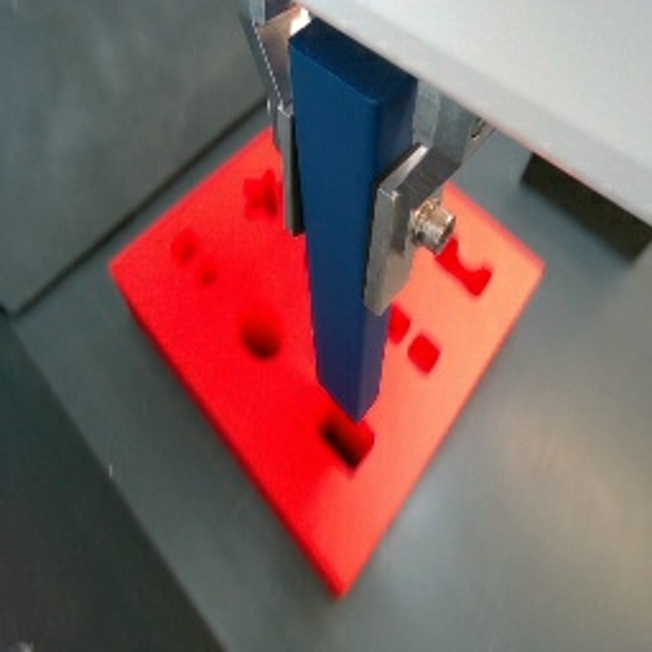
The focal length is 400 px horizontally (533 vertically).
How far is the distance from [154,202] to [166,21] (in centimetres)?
12.3

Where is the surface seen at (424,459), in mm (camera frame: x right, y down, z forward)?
(64, 59, 240)

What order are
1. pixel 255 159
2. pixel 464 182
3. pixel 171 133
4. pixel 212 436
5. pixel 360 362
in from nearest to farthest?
pixel 360 362
pixel 212 436
pixel 255 159
pixel 171 133
pixel 464 182

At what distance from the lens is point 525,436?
29.9cm

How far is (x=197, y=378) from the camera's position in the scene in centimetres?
25.5

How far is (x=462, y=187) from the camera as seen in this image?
1.304 feet

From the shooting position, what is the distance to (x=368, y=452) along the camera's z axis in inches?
10.06

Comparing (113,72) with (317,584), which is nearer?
(317,584)

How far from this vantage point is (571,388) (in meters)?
0.316

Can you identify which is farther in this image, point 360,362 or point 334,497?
point 334,497

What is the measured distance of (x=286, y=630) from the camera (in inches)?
9.62

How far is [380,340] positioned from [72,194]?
294 millimetres

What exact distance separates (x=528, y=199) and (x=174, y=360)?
0.350 metres

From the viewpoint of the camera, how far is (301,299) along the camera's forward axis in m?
0.281

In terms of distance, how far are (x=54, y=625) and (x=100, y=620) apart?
23 mm

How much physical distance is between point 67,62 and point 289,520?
32.1 centimetres

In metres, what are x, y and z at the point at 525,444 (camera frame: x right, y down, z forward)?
(0.156, 0.065, 0.297)

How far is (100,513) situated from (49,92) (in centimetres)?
25.2

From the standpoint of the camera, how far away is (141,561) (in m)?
0.238

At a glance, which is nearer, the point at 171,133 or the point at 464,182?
the point at 171,133

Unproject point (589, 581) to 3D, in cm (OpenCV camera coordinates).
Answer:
(18.0, 12.6, 26.2)

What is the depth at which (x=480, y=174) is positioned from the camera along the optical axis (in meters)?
0.405

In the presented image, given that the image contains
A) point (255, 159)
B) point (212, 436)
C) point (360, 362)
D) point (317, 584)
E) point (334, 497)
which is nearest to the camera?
point (360, 362)
